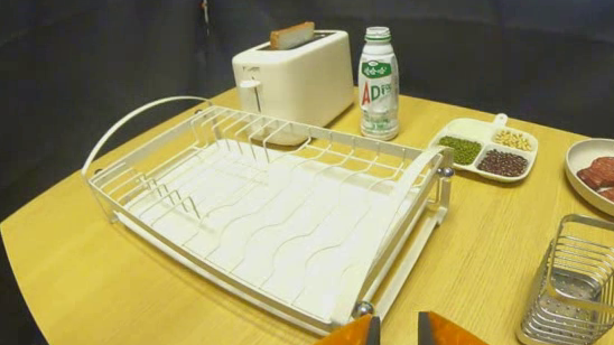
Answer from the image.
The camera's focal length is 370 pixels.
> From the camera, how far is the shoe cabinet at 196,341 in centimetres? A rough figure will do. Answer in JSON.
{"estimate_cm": null}
> Estimate depth: the white dish rack at 271,211. Use centimetres. A rough figure will do. Answer in JSON.
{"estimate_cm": 42}
> Which one is more distant from the lens: the spot at pixel 183,103 or the spot at pixel 347,5? Answer in JSON.
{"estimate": "spot at pixel 183,103"}
> Depth check: is the spot at pixel 182,43 in front of the spot at pixel 407,104 from the camera's point of view? Answer in JSON.
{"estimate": false}
